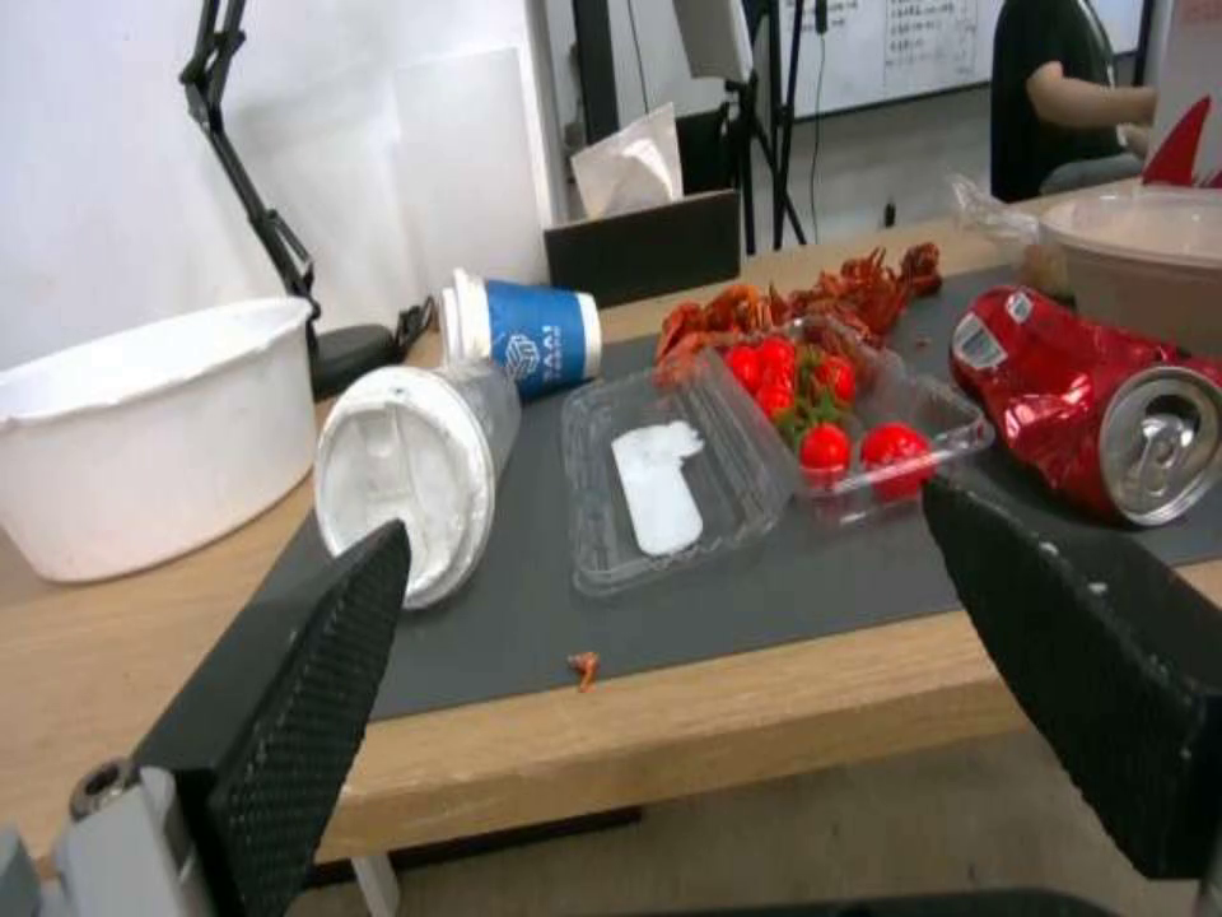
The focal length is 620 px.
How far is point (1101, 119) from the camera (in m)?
1.694
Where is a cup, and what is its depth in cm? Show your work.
Location: (418, 441)
Opposite edges: (318, 449), (494, 497)
Size in the image = sqrt((494 - 318)^2 + (497 - 449)^2) = 182 px
Real size ≈ 8.4 cm
Depth = focal length * real size / size in the image = 620 * 8.4 / 182 = 28.6 cm
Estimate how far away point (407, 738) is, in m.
0.247
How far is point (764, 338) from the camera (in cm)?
46.2
